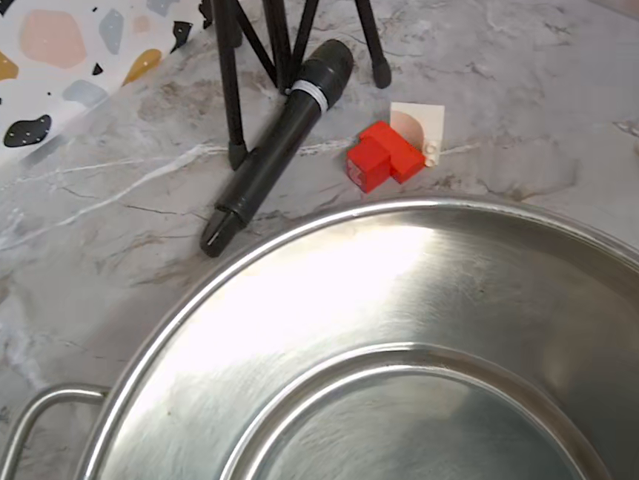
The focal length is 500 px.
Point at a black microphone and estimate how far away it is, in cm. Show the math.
Location: (322, 76)
Edges: (205, 253), (344, 45)
Size in the image = sqrt((344 - 205)^2 + (253 - 45)^2) = 250 px
Actual size: about 22.8 cm
Distance = focal length * actual size / size in the image = 500 * 22.8 / 250 = 45.6 cm
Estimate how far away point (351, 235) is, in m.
0.23
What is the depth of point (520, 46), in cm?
51.5
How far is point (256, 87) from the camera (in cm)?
51.0
